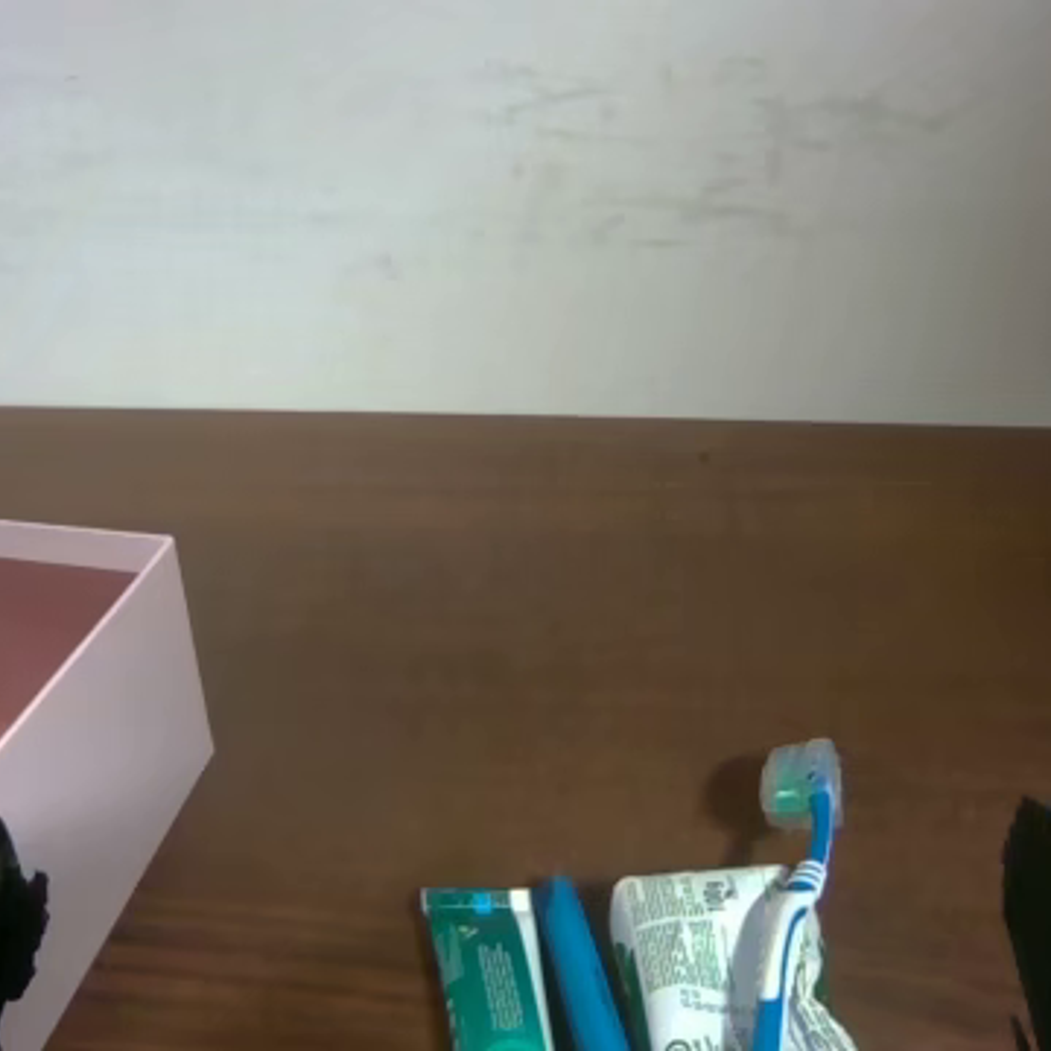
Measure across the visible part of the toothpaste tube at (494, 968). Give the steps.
True span: about 2.7 cm
Endpoints: (441, 976), (539, 962)
Span in the image = sqrt((539 - 441)^2 + (976 - 962)^2) = 99 px
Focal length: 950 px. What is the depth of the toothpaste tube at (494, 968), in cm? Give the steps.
Distance from the camera = focal length * true span / span in the image = 950 * 2.7 / 99 = 25.9 cm
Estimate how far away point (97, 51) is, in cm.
53.3
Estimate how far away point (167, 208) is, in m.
0.575
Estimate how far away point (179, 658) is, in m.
0.316
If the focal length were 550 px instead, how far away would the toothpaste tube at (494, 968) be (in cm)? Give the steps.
Distance from the camera = focal length * true span / span in the image = 550 * 2.7 / 99 = 15.0 cm
